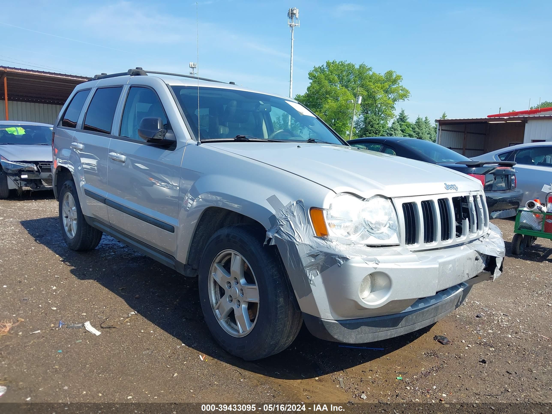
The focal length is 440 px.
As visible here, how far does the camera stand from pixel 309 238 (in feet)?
7.99

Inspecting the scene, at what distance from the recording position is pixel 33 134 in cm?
1034

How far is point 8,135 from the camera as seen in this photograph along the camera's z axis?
33.1 feet

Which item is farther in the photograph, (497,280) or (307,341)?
(497,280)

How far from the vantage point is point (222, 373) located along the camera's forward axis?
111 inches

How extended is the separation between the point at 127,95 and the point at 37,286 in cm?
203

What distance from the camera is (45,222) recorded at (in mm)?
7008

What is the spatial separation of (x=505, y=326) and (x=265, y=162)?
2592 millimetres

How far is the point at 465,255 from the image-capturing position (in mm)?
2820

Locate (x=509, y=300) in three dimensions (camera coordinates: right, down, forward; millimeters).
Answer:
(2358, 946, 4422)

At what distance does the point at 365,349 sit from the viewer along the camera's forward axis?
329 centimetres

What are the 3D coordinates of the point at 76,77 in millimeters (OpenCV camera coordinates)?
(-9464, -6158, 20797)

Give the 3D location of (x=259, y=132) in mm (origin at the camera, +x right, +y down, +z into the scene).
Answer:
(-145, -662, 3883)

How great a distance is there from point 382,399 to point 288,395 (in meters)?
0.57

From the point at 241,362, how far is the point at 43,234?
4492mm

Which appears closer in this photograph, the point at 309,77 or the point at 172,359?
the point at 172,359

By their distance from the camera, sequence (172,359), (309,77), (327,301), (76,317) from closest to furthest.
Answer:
(327,301) → (172,359) → (76,317) → (309,77)

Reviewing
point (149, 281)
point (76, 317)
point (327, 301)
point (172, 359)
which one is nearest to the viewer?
point (327, 301)

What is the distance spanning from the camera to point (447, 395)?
2.69m

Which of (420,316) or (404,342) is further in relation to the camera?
(404,342)

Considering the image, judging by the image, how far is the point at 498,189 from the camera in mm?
6812

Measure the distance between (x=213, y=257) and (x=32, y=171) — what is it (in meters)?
7.42

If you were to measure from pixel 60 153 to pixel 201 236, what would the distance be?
3028 millimetres
